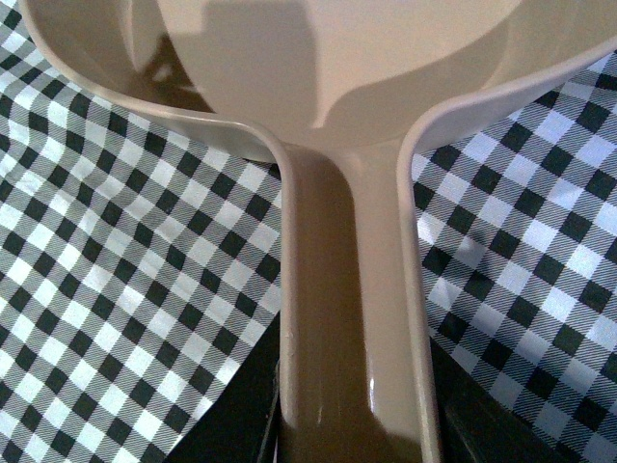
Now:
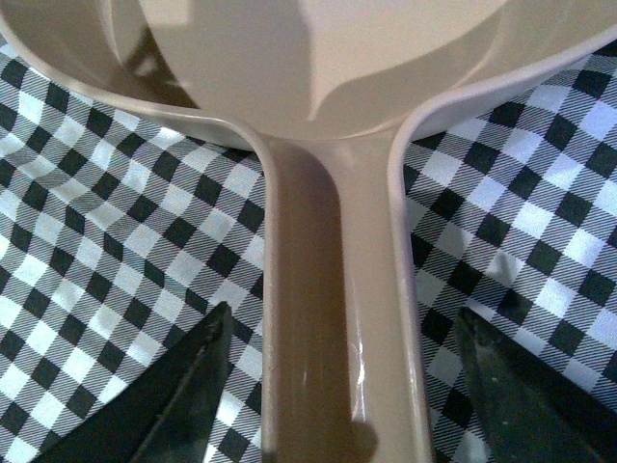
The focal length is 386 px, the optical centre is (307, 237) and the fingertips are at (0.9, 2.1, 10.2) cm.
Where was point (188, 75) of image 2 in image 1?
[204, 81]
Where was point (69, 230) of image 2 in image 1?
[103, 222]
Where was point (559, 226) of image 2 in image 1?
[563, 241]
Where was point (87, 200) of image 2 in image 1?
[125, 194]
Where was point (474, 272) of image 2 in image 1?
[488, 281]
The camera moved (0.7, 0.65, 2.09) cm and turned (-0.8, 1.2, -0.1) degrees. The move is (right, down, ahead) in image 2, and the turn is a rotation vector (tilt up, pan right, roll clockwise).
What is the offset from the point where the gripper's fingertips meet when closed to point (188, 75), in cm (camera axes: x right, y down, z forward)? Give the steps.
Same point in image 1: (204, 81)
Lens distortion: small
With the camera's turn undone = (204, 81) rotated by (0.8, -1.2, 0.1) degrees = (195, 74)
Disparity in x = 195 - 188 = 7 px, too small to triangulate
Depth: about 16.0 cm
Right of the camera = (x - centre x) * depth / focal length = (188 - 307) * 16.0 / 386 = -4.9 cm
Down from the camera = (y - centre y) * depth / focal length = (75 - 237) * 16.0 / 386 = -6.7 cm
Offset = (right, down, depth) - fingertips = (-4.9, -6.7, 16.0) - (0.9, 2.1, 10.2) = (-5.8, -8.8, 5.8) cm
Between the fingers? no
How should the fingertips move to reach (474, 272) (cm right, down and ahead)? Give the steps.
Same point in image 1: (488, 281)
Lens distortion: small
With the camera's turn undone = (488, 281) rotated by (0.8, -1.2, 0.1) degrees = (478, 275)
Disparity in x = 478 - 474 = 4 px, too small to triangulate
Depth: about 13.8 cm
Right of the camera = (x - centre x) * depth / focal length = (474 - 307) * 13.8 / 386 = 6.0 cm
Down from the camera = (y - centre y) * depth / focal length = (272 - 237) * 13.8 / 386 = 1.3 cm
Offset = (right, down, depth) - fingertips = (6.0, 1.3, 13.8) - (0.9, 2.1, 10.2) = (5.1, -0.8, 3.6) cm
Between the fingers? no
